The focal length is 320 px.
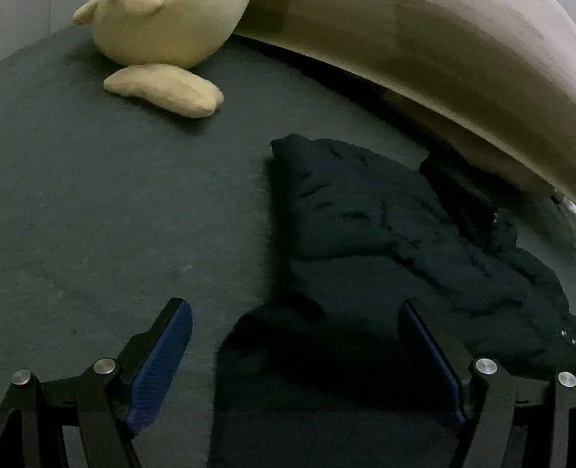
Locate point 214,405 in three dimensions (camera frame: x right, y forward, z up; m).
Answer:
(-0.042, 0.159, -0.100)

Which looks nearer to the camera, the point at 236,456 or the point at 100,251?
the point at 236,456

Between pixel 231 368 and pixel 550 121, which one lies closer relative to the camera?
pixel 231 368

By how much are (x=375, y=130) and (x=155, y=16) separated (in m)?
0.34

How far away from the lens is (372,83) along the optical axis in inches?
18.95

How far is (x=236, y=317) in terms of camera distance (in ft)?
0.65

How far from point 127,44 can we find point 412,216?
321 mm

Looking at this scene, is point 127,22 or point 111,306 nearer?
point 111,306

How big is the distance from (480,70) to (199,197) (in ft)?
1.42

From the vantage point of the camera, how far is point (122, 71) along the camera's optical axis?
0.25 metres

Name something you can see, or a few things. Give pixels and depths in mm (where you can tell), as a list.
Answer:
- grey bedsheet (39,226): 168 mm
- dark navy quilted jacket (396,236)
- beige curved headboard (447,21): 328 mm

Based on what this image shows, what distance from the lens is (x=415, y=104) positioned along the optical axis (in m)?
0.47

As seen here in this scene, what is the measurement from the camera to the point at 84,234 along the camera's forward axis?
18.2 cm

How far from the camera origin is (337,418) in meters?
0.17

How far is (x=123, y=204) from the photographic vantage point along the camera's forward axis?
207 mm

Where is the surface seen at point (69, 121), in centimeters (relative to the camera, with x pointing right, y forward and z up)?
(-20.2, 22.4, 10.0)

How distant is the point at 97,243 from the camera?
183 millimetres

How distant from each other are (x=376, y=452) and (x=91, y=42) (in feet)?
1.73
